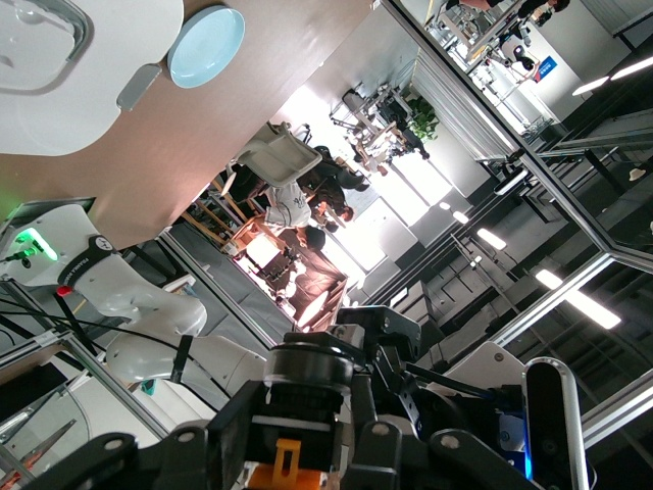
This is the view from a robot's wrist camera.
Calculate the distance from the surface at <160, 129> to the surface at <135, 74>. ~489 mm.
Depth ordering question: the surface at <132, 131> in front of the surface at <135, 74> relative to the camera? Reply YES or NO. NO.
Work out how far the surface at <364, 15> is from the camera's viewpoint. ~1278 mm.
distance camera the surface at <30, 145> ~389 mm.
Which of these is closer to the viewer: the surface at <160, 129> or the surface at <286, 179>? The surface at <160, 129>.
